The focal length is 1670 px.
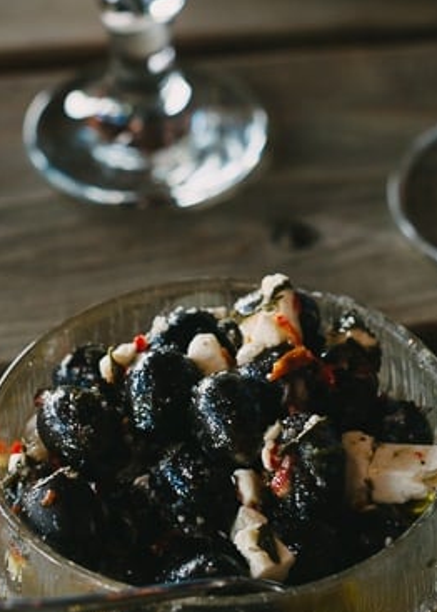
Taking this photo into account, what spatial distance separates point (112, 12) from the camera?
2.30ft

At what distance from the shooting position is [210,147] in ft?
2.30

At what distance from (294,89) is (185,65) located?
0.17 feet

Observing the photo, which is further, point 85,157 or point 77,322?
point 85,157

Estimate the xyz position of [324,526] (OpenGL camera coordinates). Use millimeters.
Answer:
(28, -58, -441)

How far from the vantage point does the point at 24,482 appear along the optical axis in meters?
0.47

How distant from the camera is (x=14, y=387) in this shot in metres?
0.50

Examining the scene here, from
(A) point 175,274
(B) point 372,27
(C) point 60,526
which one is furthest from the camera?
(B) point 372,27

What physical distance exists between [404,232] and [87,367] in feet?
0.68

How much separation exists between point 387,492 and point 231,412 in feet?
0.16

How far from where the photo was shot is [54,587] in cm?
43

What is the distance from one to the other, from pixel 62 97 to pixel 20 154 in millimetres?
43

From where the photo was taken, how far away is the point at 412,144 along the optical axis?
706 millimetres

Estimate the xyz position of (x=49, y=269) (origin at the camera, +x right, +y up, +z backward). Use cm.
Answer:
(-6, 1, -65)

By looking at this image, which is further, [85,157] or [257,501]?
[85,157]

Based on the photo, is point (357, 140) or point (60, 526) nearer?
point (60, 526)

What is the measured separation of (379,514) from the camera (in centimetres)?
45

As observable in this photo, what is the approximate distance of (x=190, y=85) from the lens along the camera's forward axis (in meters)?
0.74

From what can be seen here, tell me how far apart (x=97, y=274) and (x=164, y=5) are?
4.9 inches

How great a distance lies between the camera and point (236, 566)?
0.44 meters

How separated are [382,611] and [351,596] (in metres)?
0.01

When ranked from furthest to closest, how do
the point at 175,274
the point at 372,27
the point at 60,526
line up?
the point at 372,27, the point at 175,274, the point at 60,526

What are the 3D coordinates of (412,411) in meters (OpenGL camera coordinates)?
(0.06, -0.03, -0.48)
